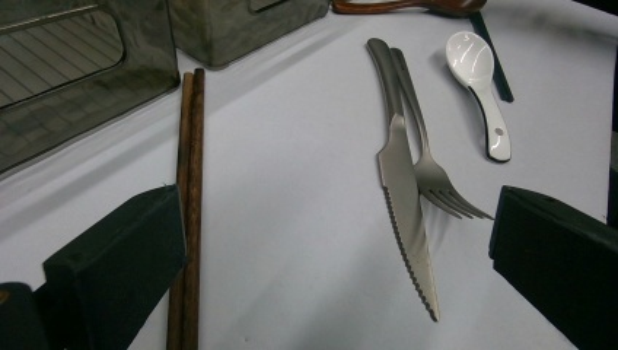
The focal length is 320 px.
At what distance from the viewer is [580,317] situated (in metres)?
0.06

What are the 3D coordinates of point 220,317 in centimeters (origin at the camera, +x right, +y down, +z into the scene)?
(-3.6, 5.8, 12.9)

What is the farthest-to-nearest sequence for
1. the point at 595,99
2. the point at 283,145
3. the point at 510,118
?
the point at 595,99 > the point at 510,118 > the point at 283,145

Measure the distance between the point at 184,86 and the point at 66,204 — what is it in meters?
0.10

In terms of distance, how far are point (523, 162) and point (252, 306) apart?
0.653 feet

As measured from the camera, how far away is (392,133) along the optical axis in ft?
0.68

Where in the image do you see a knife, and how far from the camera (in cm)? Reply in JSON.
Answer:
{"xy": [404, 197], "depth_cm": 17.6}

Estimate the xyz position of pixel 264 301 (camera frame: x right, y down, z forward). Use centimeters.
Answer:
(-1.9, 5.4, 13.5)

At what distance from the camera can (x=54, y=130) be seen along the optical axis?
15.8cm

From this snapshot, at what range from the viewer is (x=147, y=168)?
0.550 ft

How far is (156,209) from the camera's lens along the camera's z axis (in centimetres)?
7.3

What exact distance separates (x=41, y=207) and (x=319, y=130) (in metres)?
0.15

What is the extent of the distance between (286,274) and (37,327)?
0.340ft

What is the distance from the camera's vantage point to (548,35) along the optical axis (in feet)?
1.16

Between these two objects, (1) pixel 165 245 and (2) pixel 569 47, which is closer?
(1) pixel 165 245

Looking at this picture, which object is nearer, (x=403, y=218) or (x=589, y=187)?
(x=403, y=218)

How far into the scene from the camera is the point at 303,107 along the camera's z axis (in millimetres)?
216

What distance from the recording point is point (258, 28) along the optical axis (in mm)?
235
